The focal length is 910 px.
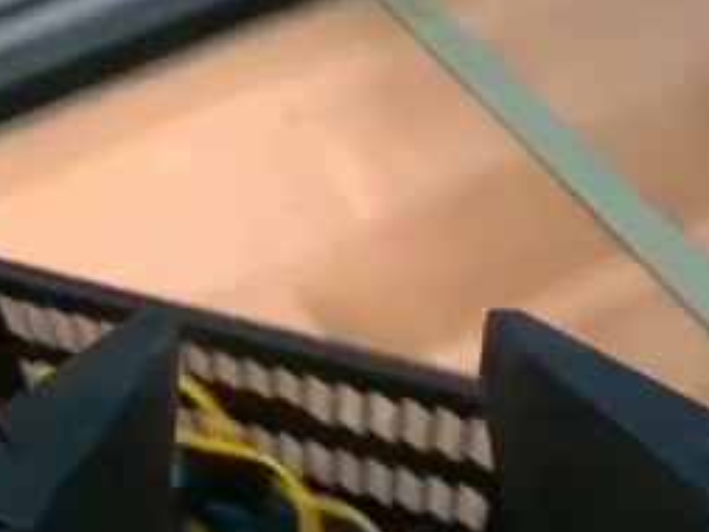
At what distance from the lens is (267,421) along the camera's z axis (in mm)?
202

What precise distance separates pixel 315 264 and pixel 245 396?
72 millimetres

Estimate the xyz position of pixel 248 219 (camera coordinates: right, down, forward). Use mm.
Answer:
(-33, -14, 274)

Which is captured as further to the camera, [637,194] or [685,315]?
[637,194]

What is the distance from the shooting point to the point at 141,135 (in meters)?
0.295

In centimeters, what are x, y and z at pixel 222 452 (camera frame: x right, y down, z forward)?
(-2.9, 4.0, 19.8)

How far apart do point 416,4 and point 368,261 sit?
11.3 cm

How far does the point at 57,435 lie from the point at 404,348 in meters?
0.181

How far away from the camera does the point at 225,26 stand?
319mm

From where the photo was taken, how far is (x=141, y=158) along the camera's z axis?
28.9 cm

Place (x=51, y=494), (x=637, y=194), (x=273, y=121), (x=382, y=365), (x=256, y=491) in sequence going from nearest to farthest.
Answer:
(x=51, y=494) < (x=382, y=365) < (x=256, y=491) < (x=637, y=194) < (x=273, y=121)

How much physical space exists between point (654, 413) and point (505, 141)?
0.214 m

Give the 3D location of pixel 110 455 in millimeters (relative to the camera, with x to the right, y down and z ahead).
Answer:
(-20, 15, 73)

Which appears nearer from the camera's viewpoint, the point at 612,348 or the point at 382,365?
the point at 382,365

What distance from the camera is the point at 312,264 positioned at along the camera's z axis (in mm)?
264

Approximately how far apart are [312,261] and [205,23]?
0.106 meters

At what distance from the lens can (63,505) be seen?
0.062 m

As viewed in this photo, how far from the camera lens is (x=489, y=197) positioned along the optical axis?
27.6 cm

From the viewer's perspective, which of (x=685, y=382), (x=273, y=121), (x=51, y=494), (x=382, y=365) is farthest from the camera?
(x=273, y=121)

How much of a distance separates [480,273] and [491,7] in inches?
4.53

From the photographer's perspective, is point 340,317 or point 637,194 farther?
point 637,194

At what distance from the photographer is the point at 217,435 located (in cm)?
20.1

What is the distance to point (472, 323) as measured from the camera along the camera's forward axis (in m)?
0.252
